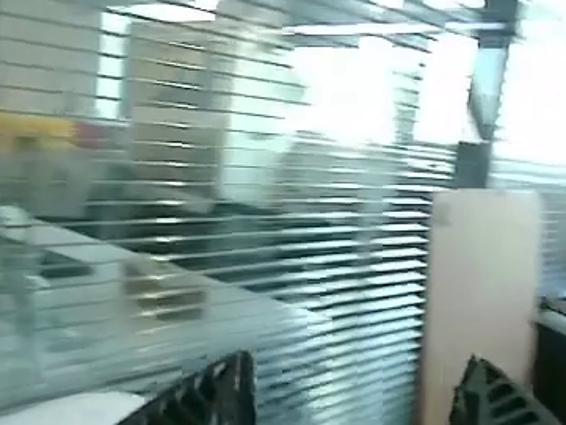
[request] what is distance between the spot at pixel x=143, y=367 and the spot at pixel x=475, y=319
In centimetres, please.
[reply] 58.6
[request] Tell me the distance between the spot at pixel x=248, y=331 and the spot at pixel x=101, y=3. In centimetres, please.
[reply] 44.1
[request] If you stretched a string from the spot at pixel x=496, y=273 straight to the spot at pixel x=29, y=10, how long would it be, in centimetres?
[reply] 85.4
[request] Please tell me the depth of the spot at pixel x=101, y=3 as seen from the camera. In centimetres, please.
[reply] 71.4
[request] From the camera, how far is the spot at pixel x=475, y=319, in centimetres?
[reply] 115.7
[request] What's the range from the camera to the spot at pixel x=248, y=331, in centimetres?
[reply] 92.9
